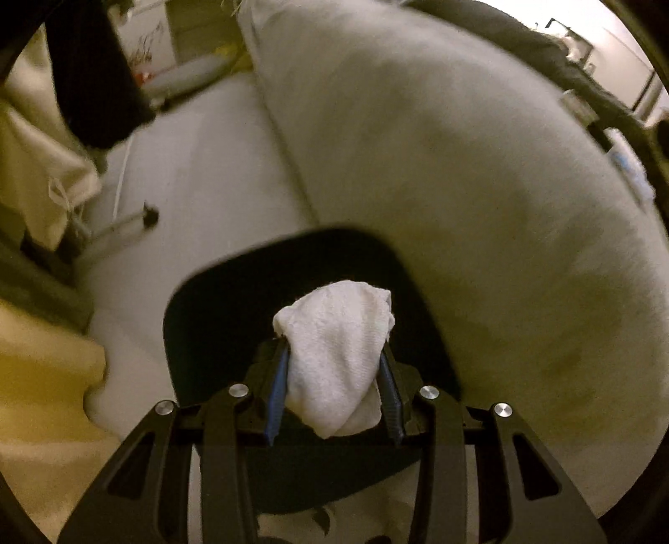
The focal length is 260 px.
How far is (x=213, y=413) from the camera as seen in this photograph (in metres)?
0.06

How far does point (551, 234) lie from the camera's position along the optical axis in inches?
3.76

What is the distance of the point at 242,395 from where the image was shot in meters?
0.07

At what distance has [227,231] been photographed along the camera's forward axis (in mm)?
528

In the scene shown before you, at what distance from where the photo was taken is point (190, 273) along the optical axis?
484 millimetres

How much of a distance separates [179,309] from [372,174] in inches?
8.17

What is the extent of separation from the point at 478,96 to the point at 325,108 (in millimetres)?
214

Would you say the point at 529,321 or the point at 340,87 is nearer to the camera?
the point at 529,321

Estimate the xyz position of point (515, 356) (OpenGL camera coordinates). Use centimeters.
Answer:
(11.0, -4.8, -12.1)

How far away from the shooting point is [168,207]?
0.54m

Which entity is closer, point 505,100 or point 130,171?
point 505,100

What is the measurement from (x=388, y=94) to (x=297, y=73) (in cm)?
28.0

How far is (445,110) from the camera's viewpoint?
0.454 feet

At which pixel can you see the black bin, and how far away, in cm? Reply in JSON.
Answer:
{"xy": [218, 301], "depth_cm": 19.6}

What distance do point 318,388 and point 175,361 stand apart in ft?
0.46

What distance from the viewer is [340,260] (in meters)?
0.22

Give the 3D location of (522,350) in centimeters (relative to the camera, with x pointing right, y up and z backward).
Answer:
(11.1, -4.3, -11.5)

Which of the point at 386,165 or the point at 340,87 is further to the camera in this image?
the point at 340,87

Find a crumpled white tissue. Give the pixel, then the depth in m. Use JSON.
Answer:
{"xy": [337, 361], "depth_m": 0.104}
